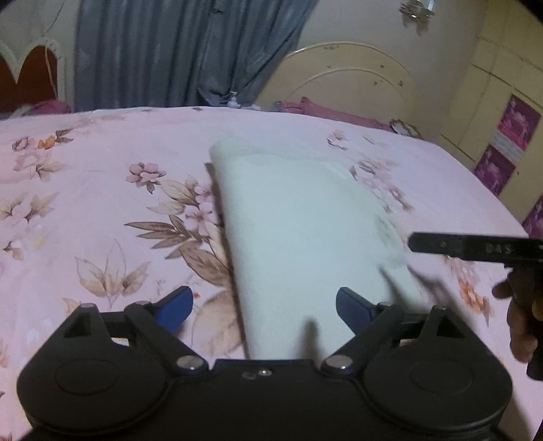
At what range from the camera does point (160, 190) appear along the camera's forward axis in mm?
261

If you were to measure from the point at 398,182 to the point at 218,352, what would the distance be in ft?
1.440

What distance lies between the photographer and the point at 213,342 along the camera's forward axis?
162mm

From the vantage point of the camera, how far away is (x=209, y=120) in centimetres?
41.7

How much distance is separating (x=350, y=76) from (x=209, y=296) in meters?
1.819

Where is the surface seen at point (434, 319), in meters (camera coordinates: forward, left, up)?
(0.076, -0.065, -0.034)

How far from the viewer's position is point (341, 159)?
439 millimetres

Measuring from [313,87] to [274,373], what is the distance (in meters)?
1.755

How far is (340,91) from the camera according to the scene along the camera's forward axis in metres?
1.527

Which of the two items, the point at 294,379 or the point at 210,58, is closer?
the point at 294,379

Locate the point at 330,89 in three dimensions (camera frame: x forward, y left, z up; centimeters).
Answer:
(150.6, -44.9, 97.4)

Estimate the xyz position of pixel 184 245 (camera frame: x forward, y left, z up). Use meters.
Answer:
(0.217, 0.072, -0.014)

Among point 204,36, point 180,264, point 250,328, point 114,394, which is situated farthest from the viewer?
point 204,36

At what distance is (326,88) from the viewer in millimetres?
1494

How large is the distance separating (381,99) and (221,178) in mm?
1953

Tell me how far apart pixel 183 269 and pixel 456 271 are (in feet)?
1.164

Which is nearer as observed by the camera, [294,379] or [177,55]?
[294,379]

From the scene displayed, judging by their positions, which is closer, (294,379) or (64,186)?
(294,379)

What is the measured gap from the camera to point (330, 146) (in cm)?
46.6

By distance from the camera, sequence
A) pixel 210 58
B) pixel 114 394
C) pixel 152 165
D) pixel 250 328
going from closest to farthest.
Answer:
pixel 114 394 < pixel 250 328 < pixel 152 165 < pixel 210 58

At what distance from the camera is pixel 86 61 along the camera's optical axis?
34.82 inches

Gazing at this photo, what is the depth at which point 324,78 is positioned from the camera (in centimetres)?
143.9

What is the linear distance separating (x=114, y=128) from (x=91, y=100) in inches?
47.63
